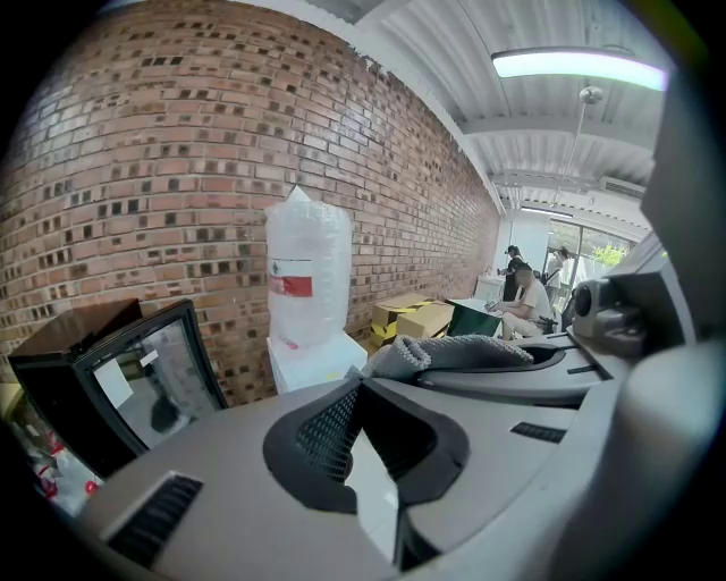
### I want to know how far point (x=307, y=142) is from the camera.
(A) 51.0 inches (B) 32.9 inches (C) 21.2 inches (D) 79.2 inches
(C)

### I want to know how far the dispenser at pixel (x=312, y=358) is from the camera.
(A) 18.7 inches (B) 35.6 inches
(A)

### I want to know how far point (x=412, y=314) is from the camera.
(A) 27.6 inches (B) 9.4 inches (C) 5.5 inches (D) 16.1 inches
(A)

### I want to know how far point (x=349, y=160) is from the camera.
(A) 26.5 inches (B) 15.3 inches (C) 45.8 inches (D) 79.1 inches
(A)

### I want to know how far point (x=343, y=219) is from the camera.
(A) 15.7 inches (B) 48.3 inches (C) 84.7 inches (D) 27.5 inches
(A)

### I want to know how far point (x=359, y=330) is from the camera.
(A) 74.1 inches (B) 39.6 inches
(B)

